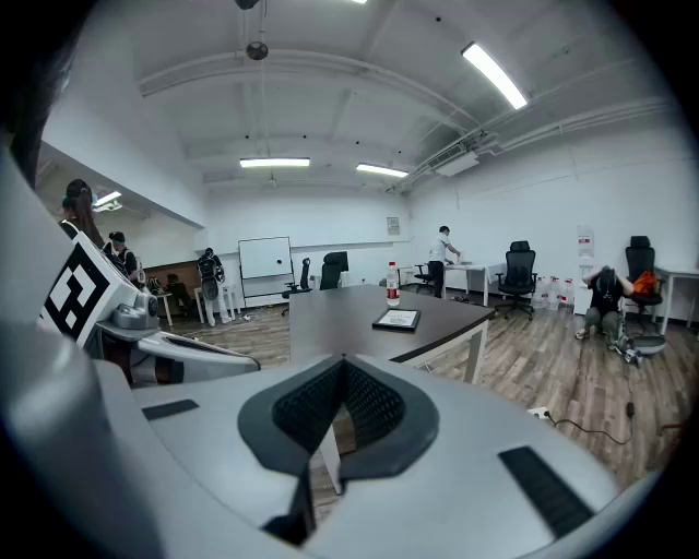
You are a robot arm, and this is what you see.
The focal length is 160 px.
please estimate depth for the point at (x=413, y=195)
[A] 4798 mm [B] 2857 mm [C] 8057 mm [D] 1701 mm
[A]
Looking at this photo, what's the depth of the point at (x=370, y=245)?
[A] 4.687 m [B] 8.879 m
[A]
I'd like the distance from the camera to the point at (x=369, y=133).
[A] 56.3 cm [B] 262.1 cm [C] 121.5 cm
[B]
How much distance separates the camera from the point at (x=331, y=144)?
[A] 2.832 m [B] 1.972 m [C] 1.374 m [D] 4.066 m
[A]
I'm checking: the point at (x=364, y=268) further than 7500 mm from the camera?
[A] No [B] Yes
[A]
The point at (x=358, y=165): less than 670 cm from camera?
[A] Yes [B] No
[A]
